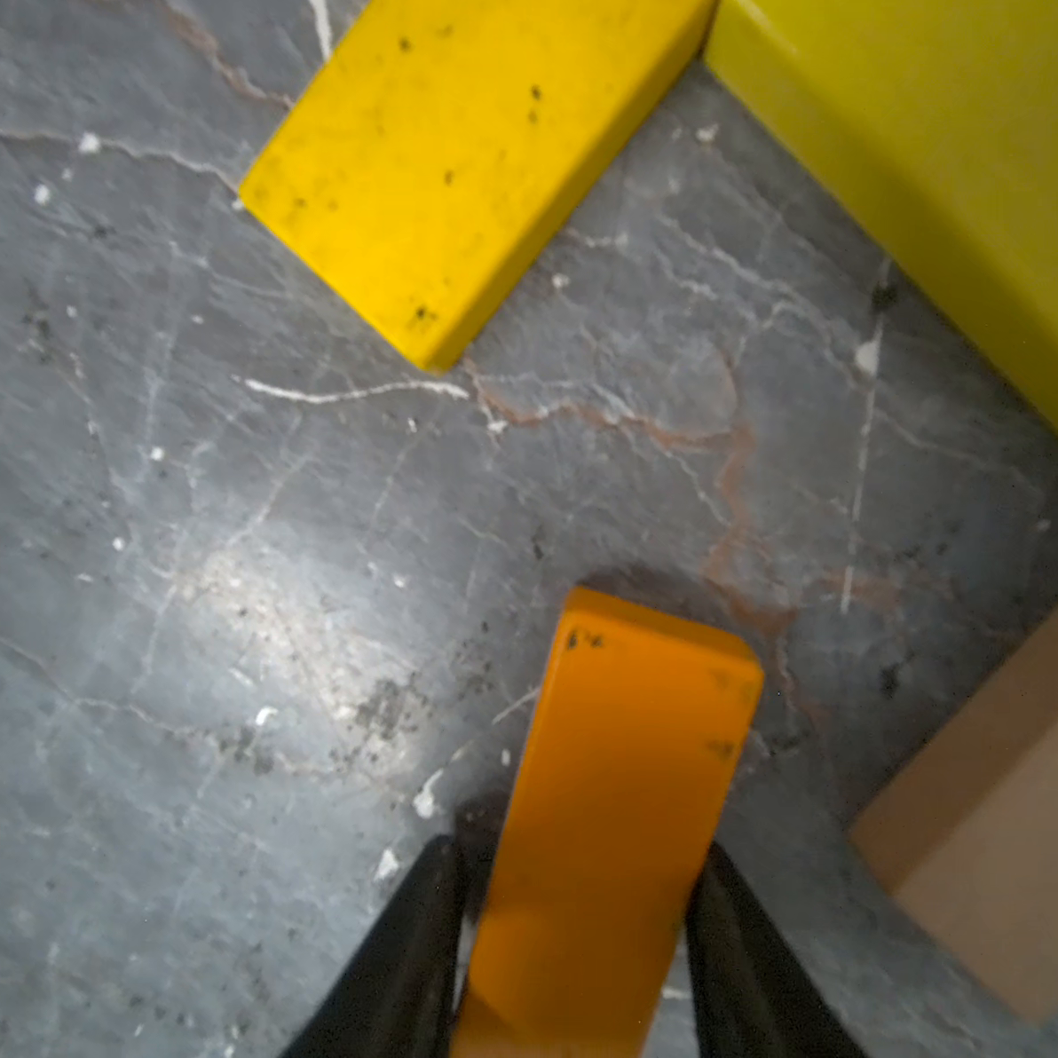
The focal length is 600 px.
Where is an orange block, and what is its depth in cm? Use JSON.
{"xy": [650, 693], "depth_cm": 7.8}
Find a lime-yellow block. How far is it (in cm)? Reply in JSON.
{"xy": [998, 123], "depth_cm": 7.0}
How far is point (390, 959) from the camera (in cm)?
6.8
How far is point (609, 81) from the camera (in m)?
0.068
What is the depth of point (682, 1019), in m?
0.101
